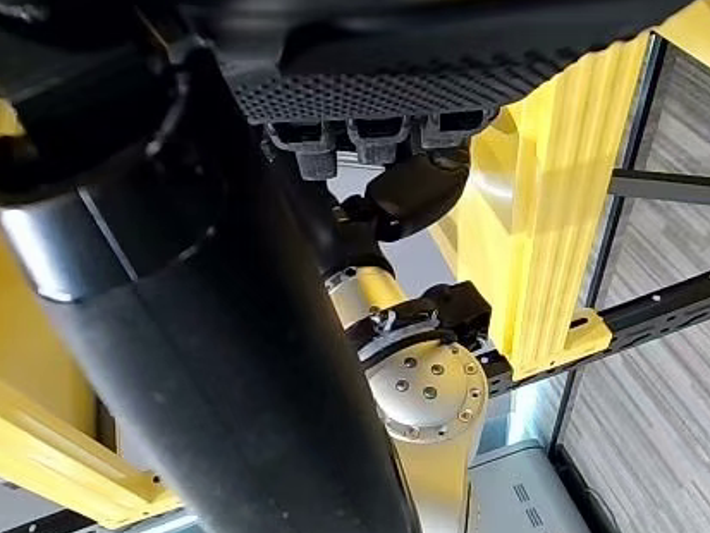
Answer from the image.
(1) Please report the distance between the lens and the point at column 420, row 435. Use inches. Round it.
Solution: 10
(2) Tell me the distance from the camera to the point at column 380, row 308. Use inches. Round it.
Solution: 12
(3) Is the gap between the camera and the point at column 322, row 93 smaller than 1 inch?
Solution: No
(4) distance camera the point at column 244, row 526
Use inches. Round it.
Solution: 3
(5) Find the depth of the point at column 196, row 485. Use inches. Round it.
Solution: 3
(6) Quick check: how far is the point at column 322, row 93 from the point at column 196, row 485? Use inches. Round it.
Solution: 2
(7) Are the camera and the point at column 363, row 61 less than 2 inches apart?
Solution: No
